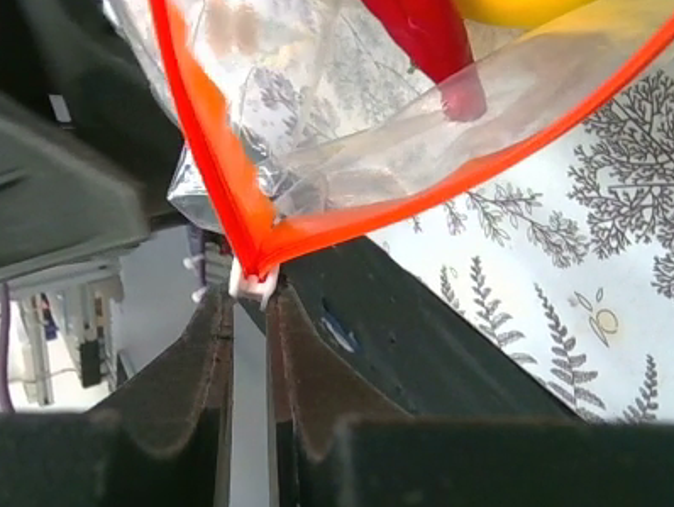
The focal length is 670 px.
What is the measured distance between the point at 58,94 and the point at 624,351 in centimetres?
19.7

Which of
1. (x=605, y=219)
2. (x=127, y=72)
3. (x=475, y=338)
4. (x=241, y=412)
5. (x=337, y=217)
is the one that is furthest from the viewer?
(x=241, y=412)

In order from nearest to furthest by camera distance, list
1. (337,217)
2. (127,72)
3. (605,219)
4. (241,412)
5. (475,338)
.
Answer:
(337,217) → (127,72) → (605,219) → (475,338) → (241,412)

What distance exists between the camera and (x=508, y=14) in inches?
5.25

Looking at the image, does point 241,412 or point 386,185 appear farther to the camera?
point 241,412

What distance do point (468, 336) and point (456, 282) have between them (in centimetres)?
2.3

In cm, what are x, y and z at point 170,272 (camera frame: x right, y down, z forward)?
(-15.2, 1.7, 59.6)

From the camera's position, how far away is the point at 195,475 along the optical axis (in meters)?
0.060

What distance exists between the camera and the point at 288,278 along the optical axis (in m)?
0.400

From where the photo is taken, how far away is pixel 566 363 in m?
0.238

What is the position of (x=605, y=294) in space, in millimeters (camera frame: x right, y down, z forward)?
(83, 12, 219)

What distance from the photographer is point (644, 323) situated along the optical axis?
21.0cm

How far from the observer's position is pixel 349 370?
9.8cm

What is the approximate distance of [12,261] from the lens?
158 mm

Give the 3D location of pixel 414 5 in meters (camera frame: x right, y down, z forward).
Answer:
(0.016, -0.050, 0.135)

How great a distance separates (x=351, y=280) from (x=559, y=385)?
126 mm

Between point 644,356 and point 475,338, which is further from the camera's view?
point 475,338

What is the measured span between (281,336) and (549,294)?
0.150 m

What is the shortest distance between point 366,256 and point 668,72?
0.548 ft

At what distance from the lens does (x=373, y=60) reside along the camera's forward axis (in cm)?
27.8

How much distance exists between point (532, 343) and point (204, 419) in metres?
0.192

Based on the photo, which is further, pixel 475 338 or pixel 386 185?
pixel 475 338

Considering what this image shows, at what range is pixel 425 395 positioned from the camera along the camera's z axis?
0.310 meters
